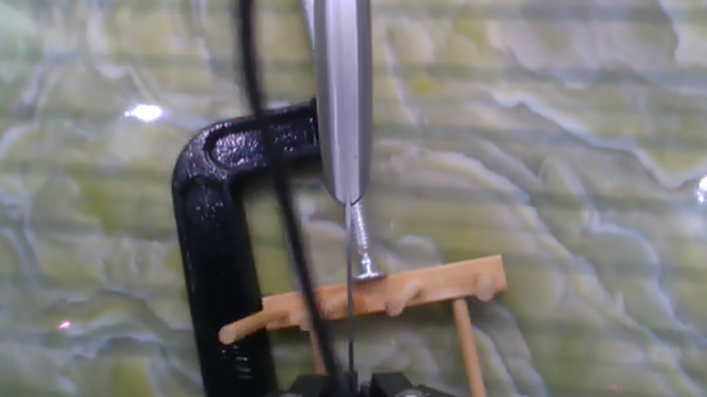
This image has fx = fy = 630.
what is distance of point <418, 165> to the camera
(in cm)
Roughly 41.5 cm
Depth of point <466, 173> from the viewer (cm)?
Roughly 41.0 cm
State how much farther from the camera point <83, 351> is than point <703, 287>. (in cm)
Roughly 6.0 cm
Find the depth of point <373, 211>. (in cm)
Roughly 41.8 cm
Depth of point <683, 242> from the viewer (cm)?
Roughly 38.7 cm
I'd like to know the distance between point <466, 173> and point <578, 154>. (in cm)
Roughly 7.0 cm
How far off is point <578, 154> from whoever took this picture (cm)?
Roughly 40.0 cm
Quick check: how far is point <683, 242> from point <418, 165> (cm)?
Roughly 16.8 cm
